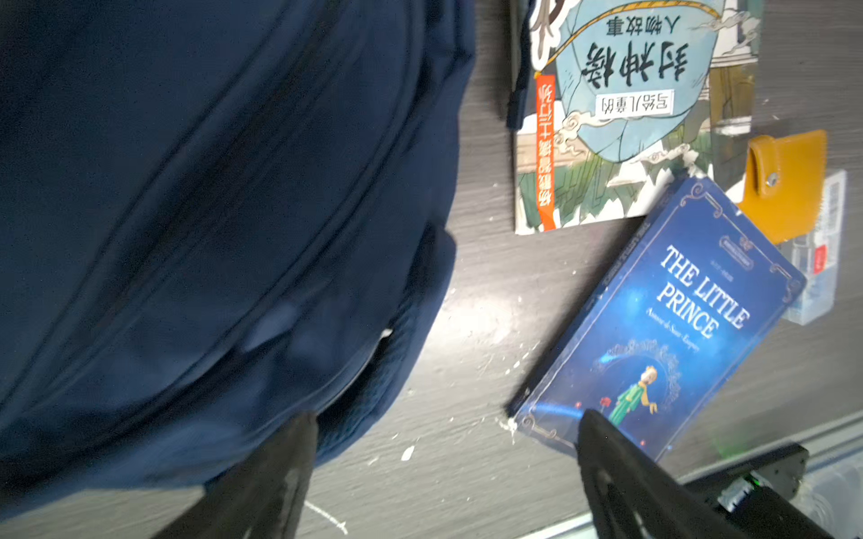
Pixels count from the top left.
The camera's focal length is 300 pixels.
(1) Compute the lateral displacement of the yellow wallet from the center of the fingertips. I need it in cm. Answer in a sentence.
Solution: To line the gripper up with the yellow wallet, it needs to move 26.0 cm to the right.
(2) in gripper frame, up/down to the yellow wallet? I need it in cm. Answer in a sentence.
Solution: According to the wrist camera, the yellow wallet sits relative to the claw's center line at 4.5 cm up.
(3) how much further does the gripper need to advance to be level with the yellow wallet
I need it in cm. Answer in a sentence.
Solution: Ignoring sideways offset, the yellow wallet is ahead of the fingertips along the approach axis by 16.4 cm.
